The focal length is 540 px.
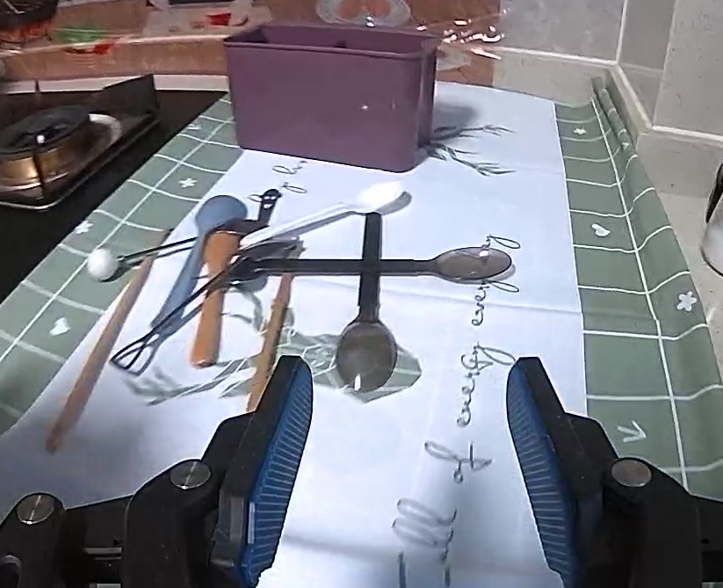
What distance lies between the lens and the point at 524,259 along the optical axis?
0.36m

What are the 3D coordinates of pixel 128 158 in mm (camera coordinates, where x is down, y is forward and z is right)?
(-128, 493, -234)

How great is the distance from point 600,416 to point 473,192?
0.758 feet

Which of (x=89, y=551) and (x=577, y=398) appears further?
(x=577, y=398)

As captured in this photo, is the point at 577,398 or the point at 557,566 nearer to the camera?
the point at 557,566

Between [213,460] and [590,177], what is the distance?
17.54 inches

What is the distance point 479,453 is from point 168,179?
0.36 m

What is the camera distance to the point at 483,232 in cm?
38.9

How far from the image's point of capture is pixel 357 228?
1.307 feet

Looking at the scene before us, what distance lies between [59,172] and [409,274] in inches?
14.69

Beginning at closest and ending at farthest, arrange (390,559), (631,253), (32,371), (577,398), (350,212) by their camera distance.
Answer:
1. (390,559)
2. (577,398)
3. (32,371)
4. (631,253)
5. (350,212)

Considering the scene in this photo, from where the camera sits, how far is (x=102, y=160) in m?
0.48

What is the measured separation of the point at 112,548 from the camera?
0.236 ft

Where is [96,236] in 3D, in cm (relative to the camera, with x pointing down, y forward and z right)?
(-4.0, 39.2, -21.1)

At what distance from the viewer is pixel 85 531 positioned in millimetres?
74

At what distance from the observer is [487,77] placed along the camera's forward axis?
59.8 centimetres

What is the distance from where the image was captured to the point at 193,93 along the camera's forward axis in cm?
62.2

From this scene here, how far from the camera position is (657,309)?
1.022 ft

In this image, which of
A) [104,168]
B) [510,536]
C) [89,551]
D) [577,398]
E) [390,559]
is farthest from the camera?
[104,168]

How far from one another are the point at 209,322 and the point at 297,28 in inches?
12.48

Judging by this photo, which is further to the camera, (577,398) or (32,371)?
(32,371)

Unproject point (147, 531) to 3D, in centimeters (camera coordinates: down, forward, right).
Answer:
(3.5, 6.8, -3.1)

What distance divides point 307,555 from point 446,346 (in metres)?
0.15
